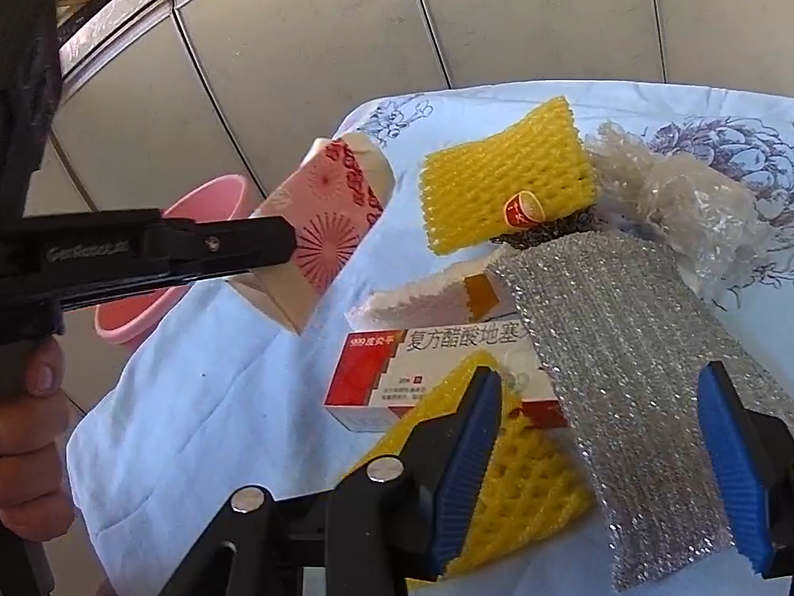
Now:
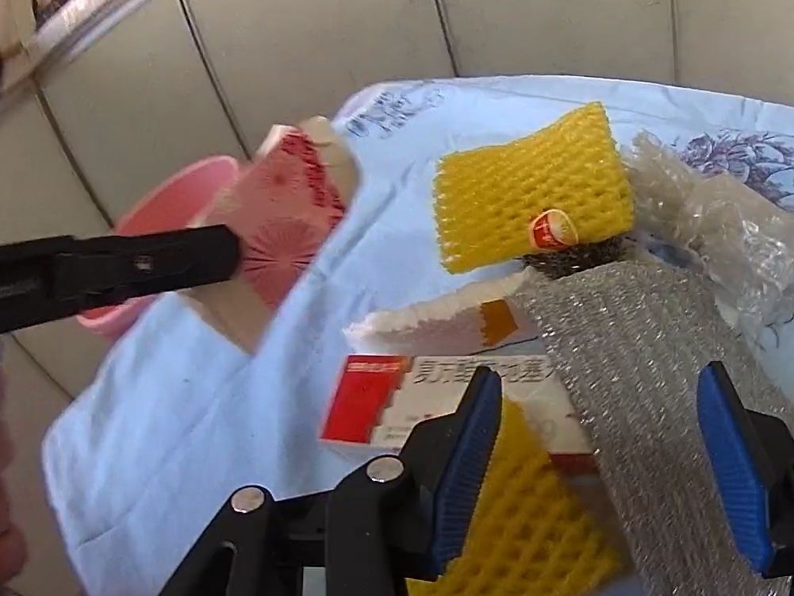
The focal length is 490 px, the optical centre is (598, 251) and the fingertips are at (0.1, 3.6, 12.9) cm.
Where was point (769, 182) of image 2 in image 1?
[733, 162]
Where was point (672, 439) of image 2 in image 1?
[630, 383]
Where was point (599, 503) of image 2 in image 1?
[569, 448]
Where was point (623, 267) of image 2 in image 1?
[585, 236]
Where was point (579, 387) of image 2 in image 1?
[543, 336]
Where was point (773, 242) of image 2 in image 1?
[723, 208]
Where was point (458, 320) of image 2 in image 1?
[445, 295]
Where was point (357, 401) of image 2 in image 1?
[357, 372]
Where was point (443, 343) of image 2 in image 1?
[433, 316]
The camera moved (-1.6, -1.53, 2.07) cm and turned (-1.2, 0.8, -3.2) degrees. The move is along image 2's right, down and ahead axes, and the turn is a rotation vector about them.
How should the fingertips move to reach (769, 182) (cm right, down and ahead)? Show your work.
Same point in image 1: (733, 162)
Lens distortion: too large to triangulate
Depth by eye ≈ 25.2 cm
Right of the camera ≈ 9.3 cm
Down from the camera ≈ -3.7 cm
Offset = (right, down, depth) - fingertips = (9.3, -3.7, 25.2) - (0.1, 3.6, 12.9) = (9.2, -7.3, 12.3) cm
Between the fingers? no
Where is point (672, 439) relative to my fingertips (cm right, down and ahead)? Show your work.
Same point in image 1: (630, 383)
Lens distortion: too large to triangulate
Depth by eye ≈ 13.1 cm
Right of the camera ≈ 2.1 cm
Down from the camera ≈ 5.4 cm
Offset = (right, down, depth) - fingertips = (2.1, 5.4, 13.1) - (0.1, 3.6, 12.9) = (2.0, 1.8, 0.2) cm
Between the fingers? maybe
